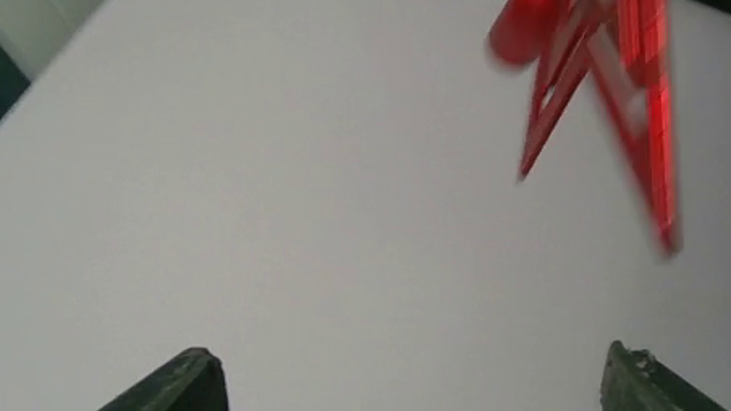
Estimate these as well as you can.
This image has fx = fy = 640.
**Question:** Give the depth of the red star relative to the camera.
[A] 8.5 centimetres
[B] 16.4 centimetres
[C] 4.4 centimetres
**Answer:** [A] 8.5 centimetres

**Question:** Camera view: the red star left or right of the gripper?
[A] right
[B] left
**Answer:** [A] right

